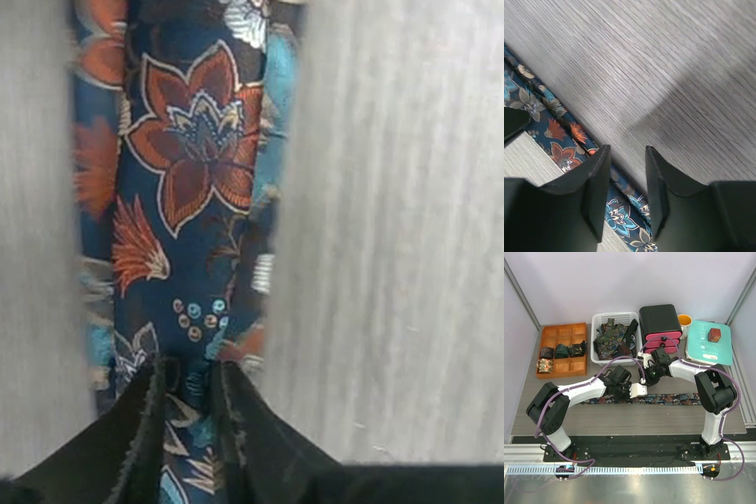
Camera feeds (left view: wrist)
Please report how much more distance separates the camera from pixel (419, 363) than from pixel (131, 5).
3.4 cm.

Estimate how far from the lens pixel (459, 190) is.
15.3 cm.

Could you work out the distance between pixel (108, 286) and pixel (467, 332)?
8.7 cm.

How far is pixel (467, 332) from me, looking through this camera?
16.3 cm.

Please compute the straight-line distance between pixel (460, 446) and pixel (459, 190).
6.7 cm.

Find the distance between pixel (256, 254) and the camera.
15.3 cm.

